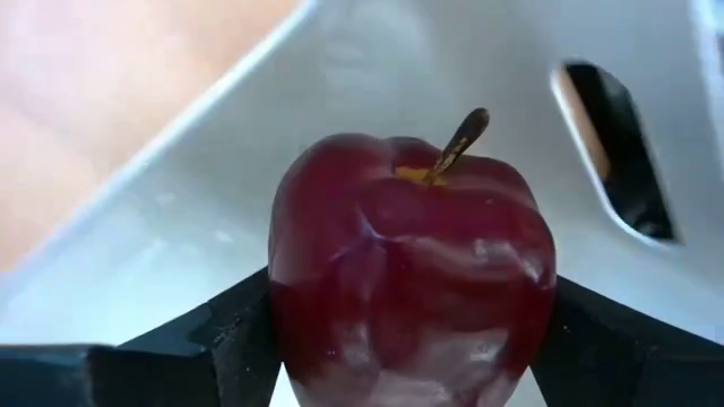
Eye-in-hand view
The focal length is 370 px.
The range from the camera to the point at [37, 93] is 11 centimetres.
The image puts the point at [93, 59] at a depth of 11 centimetres.
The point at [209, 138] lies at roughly 13 centimetres from the camera.
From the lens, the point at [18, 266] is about 12 centimetres away.
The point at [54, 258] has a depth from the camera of 12 centimetres.
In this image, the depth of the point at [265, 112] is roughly 13 centimetres.
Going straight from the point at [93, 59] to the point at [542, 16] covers 16 centimetres.
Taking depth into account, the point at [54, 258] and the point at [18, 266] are 1 centimetre apart.
